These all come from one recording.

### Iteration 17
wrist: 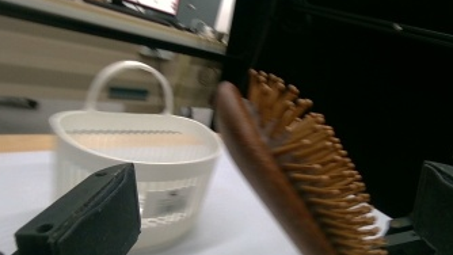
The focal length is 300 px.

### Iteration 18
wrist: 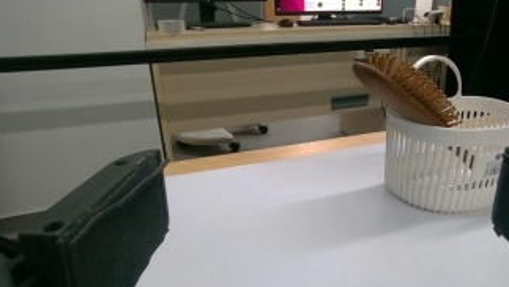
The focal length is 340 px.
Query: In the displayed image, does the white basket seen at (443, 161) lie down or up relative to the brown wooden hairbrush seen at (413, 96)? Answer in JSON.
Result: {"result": "down"}
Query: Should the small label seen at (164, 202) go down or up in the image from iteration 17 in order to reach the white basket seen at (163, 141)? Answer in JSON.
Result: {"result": "up"}
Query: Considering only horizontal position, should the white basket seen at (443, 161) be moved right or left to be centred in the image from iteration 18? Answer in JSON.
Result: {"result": "left"}
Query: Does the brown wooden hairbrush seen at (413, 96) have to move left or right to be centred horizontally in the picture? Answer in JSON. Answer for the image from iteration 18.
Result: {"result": "left"}
